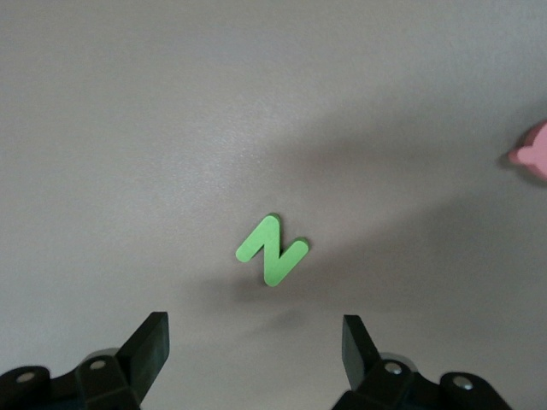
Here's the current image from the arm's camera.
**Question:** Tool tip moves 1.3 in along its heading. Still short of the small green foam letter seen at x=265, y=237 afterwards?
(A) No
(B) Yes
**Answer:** A

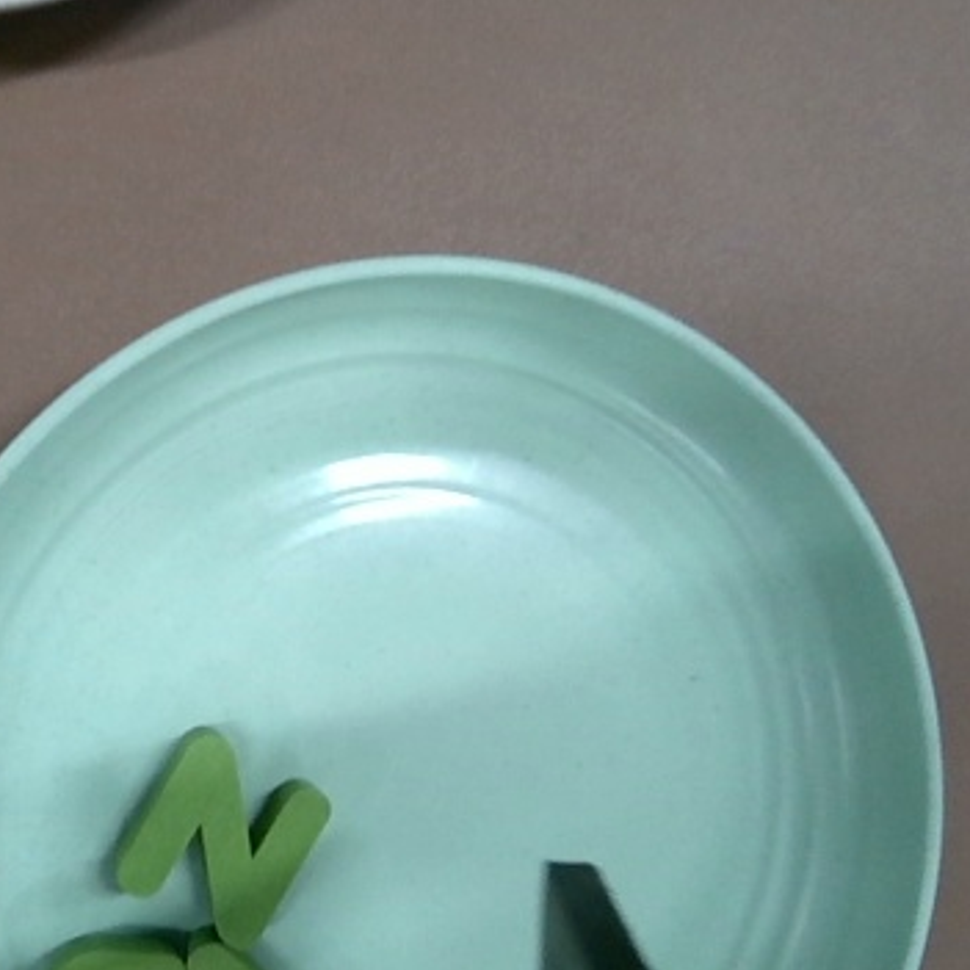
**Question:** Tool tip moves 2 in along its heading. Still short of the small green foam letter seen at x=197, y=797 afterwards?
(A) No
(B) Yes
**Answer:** A

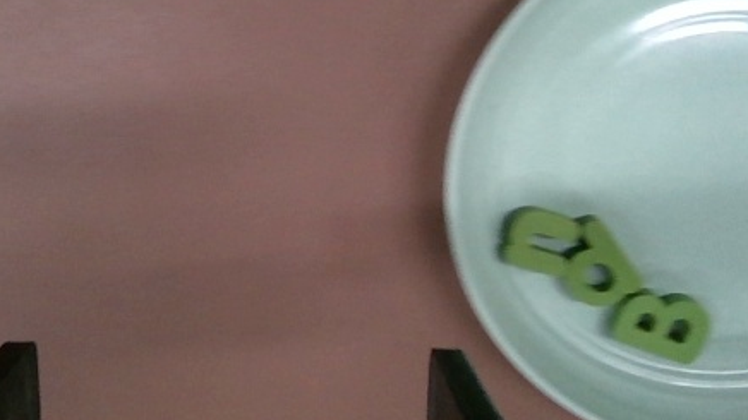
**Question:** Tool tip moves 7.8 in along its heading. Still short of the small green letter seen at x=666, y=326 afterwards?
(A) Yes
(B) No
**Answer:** B

